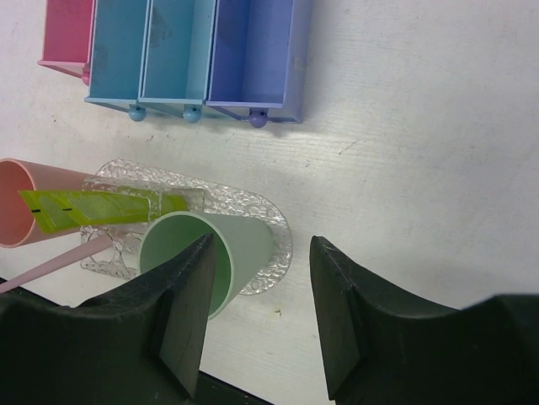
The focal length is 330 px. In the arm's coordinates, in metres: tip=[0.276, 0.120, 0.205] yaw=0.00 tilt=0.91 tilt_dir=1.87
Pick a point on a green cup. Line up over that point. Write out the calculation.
Green cup: at (244, 240)
Going straight down, the gripper lands at: (332, 217)
Error right in the picture: about -0.058 m
Error up in the picture: about -0.015 m
Picture right, in the arm's axes = (cos(yaw), sin(yaw)) = (cos(0.00), sin(0.00)) = (1.000, 0.000)
Picture up, in the arm's axes = (-sin(yaw), cos(yaw)) = (0.000, 1.000)
Move = error right * picture right + error up * picture up = -0.058 * (1.000, 0.000) + (-0.015) * (0.000, 1.000) = (-0.058, -0.015) m
New position = tip + move = (0.276, 0.120) + (-0.058, -0.015) = (0.218, 0.105) m
Length of the move = sqrt((-0.058)^2 + (-0.015)^2) = 0.060 m
Lined up before the move (within 0.02 m)? 0.060 >= 0.02, so no
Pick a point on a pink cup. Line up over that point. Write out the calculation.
Pink cup: at (19, 229)
Going straight down, the gripper lands at: (332, 217)
Error right in the picture: about -0.319 m
Error up in the picture: about -0.017 m
Picture right, in the arm's axes = (cos(yaw), sin(yaw)) = (cos(0.00), sin(0.00)) = (1.000, 0.000)
Picture up, in the arm's axes = (-sin(yaw), cos(yaw)) = (0.000, 1.000)
Move = error right * picture right + error up * picture up = -0.319 * (1.000, 0.000) + (-0.017) * (0.000, 1.000) = (-0.319, -0.017) m
New position = tip + move = (0.276, 0.120) + (-0.319, -0.017) = (-0.043, 0.103) m
Length of the move = sqrt((-0.319)^2 + (-0.017)^2) = 0.319 m
Lined up before the move (within 0.02 m)? 0.319 >= 0.02, so no
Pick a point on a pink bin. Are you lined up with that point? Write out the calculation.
Pink bin: at (70, 17)
Going straight down, the gripper lands at: (332, 217)
Error right in the picture: about -0.305 m
Error up in the picture: about 0.234 m
Picture right, in the arm's axes = (cos(yaw), sin(yaw)) = (cos(0.00), sin(0.00)) = (1.000, 0.000)
Picture up, in the arm's axes = (-sin(yaw), cos(yaw)) = (0.000, 1.000)
Move = error right * picture right + error up * picture up = -0.305 * (1.000, 0.000) + 0.234 * (0.000, 1.000) = (-0.305, 0.234) m
New position = tip + move = (0.276, 0.120) + (-0.305, 0.234) = (-0.029, 0.354) m
Length of the move = sqrt((-0.305)^2 + 0.234^2) = 0.384 m
Lined up (within 0.02 m)? 0.384 >= 0.02, so no
